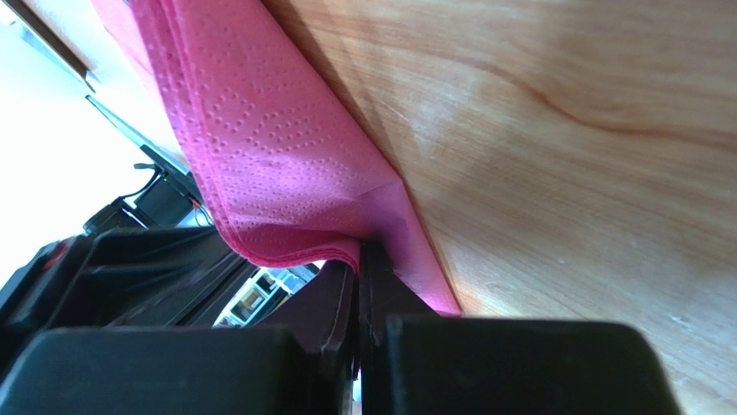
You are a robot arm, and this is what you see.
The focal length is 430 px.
Q: Give the depth of the point at column 574, row 292 relative to the camera. (in cm) Reply in plain English.
A: It's 8.8 cm away.
Q: how far between the point at column 589, row 132 and the point at column 263, row 4
(in cm) Reply in plain English.
A: Estimated: 6.4 cm.
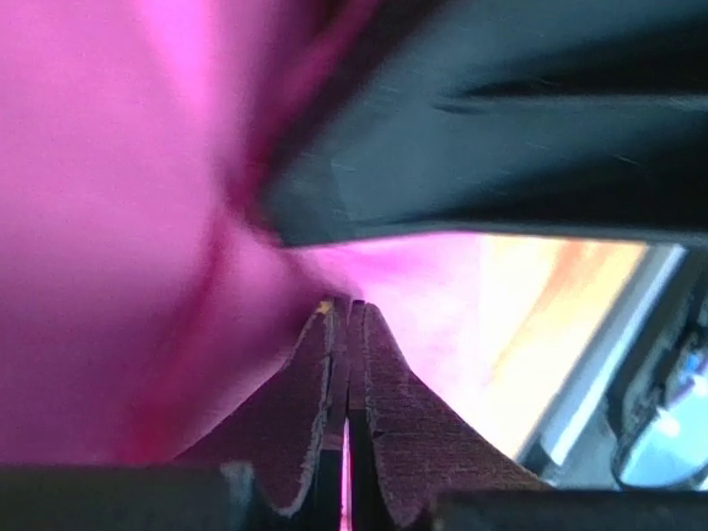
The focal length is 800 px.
Q: Give the depth of the point at column 475, row 305 relative to the camera. (in cm) Reply in plain English.
A: It's 20.9 cm away.
Q: how far between the point at column 462, row 28 and the point at column 240, row 160
(in cm) Reply in plain English.
A: Estimated: 4.3 cm.
